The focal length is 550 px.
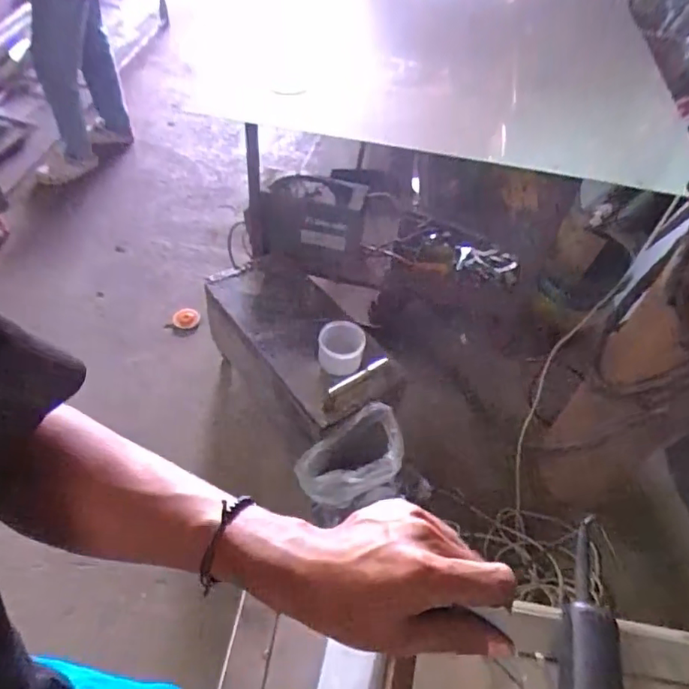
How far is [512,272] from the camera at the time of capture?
5.947 ft

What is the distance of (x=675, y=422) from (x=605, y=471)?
23.9cm

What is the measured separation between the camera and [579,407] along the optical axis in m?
1.374

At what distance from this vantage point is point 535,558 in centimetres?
145.2

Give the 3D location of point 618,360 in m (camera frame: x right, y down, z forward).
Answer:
(0.611, 0.036, 1.227)

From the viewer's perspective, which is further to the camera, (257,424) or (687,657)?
(257,424)

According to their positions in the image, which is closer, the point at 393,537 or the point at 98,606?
the point at 393,537

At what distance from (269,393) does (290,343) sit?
1.090ft

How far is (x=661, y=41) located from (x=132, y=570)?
9.190ft

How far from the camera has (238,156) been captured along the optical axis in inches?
105.37

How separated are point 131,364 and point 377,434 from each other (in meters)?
1.024

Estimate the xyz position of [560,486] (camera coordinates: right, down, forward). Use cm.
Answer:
(57.5, 37.9, 146.1)

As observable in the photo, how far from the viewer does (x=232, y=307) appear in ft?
5.158

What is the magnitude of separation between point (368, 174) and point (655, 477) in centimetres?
162.3

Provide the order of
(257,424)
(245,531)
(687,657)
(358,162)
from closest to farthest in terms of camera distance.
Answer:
1. (245,531)
2. (687,657)
3. (257,424)
4. (358,162)

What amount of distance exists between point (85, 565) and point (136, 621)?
18.5 cm

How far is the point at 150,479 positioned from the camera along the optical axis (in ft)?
1.215

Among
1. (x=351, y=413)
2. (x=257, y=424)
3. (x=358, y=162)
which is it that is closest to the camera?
(x=351, y=413)

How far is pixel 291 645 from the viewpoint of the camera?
56.8 centimetres

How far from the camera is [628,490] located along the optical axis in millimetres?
1391

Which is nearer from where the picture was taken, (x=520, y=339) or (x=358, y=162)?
(x=520, y=339)

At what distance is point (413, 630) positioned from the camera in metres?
0.300

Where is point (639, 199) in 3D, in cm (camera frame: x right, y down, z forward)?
(119.1, -58.6, 222.0)
